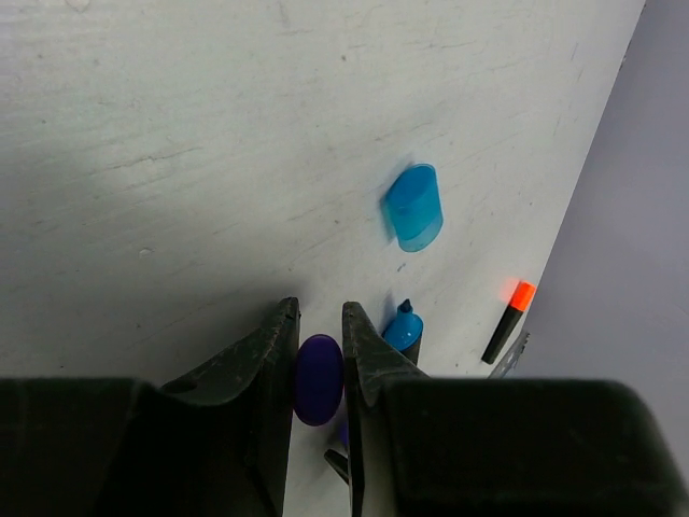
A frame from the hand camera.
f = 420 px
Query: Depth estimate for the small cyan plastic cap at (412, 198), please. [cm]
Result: 17.1 centimeters
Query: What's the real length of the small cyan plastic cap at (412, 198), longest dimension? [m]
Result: 0.036 meters
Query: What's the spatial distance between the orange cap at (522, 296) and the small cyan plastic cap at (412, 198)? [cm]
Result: 37.0 centimeters
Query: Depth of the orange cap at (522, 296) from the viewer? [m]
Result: 0.485 meters
